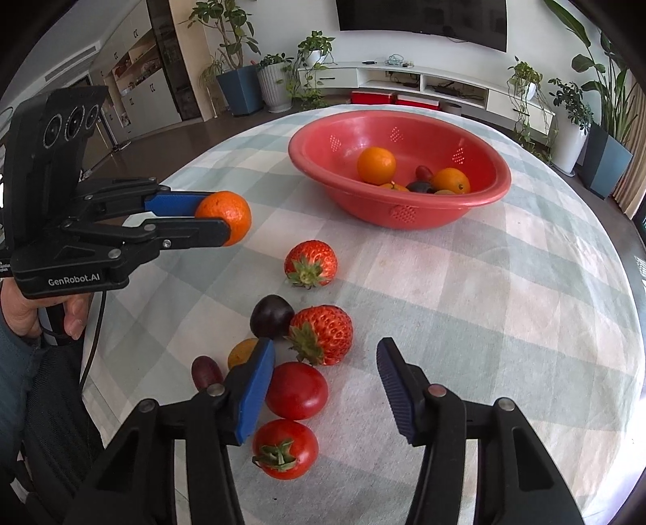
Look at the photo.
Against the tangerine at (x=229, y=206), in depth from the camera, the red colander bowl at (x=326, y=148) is farther.
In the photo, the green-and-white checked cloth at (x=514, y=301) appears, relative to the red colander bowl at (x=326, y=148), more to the right.
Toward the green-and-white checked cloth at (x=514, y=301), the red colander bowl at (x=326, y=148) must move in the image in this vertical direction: down.
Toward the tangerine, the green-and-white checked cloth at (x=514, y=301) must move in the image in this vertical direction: up.
